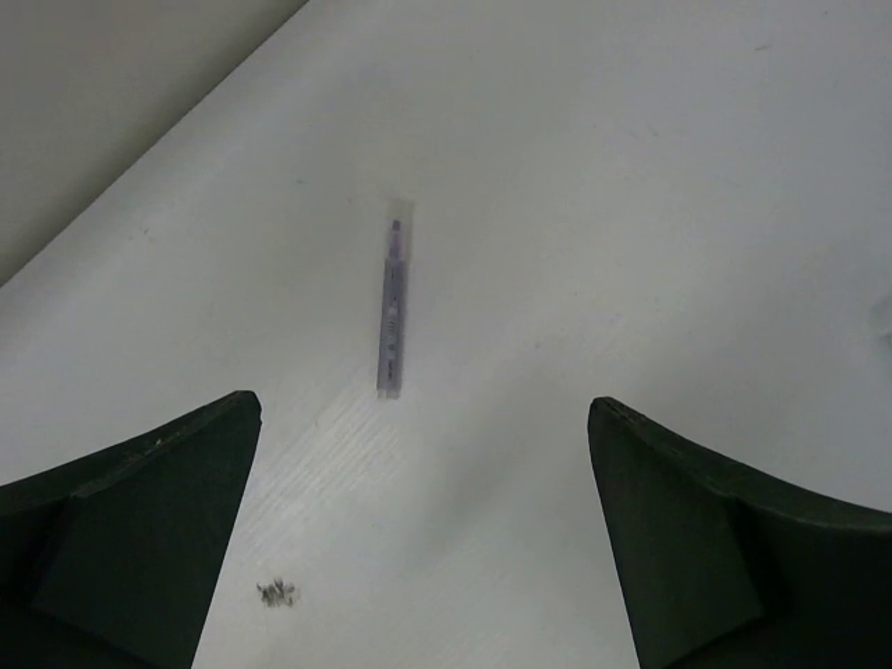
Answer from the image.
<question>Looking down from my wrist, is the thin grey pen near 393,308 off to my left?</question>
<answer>yes</answer>
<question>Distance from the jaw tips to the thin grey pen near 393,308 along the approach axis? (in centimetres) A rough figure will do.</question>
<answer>13</answer>
